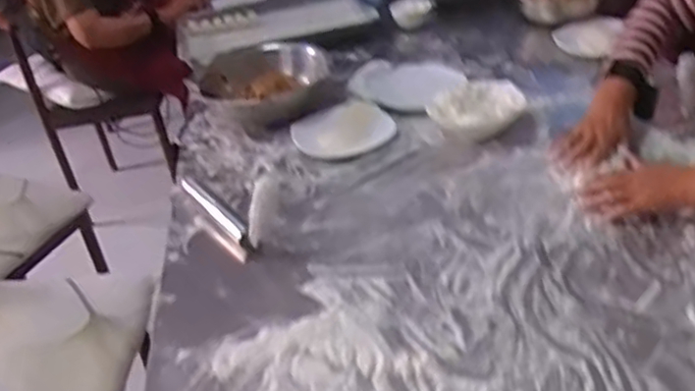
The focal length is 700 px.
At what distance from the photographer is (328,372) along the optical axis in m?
0.830

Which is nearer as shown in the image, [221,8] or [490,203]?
[490,203]

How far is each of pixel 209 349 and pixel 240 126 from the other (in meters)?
0.551

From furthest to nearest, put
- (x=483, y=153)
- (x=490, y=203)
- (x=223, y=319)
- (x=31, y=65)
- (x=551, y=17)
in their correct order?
(x=31, y=65), (x=551, y=17), (x=483, y=153), (x=490, y=203), (x=223, y=319)

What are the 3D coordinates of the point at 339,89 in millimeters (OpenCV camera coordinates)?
(-16, -214, 1428)

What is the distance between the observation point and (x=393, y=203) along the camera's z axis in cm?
109.3

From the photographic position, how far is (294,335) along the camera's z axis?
888mm

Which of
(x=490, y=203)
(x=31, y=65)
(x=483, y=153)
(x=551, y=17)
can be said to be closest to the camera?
(x=490, y=203)

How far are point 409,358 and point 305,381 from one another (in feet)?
0.412

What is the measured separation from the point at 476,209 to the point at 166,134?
4.242 feet

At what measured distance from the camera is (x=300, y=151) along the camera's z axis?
4.134 feet

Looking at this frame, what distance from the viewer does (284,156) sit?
125.6 cm

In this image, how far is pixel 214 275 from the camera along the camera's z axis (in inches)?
39.45

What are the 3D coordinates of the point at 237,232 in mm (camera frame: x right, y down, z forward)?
(-163, 55, 1050)

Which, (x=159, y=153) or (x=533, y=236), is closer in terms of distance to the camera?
(x=533, y=236)

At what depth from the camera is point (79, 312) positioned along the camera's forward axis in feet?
3.659

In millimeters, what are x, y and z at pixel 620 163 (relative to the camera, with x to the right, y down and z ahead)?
(422, -49, 1067)

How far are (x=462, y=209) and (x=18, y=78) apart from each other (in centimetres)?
151.2

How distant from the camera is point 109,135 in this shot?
6.717 feet

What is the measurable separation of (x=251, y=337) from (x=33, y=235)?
28.86 inches

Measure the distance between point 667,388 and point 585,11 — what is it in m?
1.029

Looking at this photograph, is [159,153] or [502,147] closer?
[502,147]

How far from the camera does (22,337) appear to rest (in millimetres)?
1108
